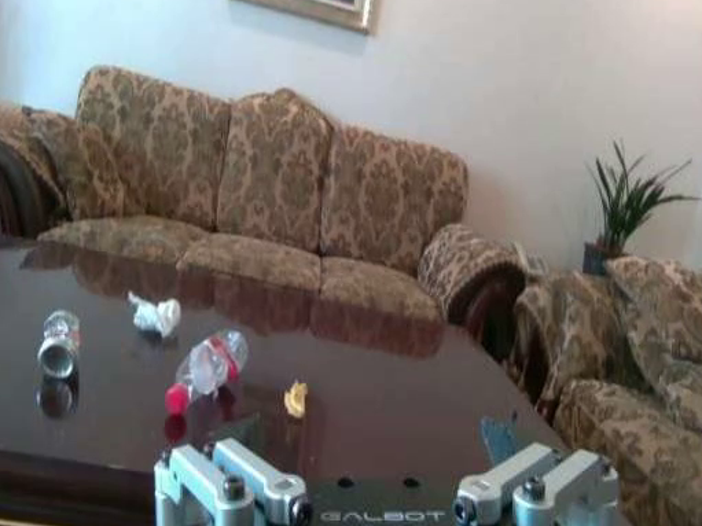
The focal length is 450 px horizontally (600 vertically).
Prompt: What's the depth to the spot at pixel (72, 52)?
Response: 252 cm

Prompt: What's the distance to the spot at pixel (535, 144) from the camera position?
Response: 276 cm

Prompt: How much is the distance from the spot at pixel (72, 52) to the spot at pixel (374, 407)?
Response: 255 cm

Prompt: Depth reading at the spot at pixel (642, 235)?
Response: 289 cm

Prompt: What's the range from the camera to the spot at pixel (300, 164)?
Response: 239 cm

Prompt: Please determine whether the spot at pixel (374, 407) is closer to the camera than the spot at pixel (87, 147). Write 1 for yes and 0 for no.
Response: 1

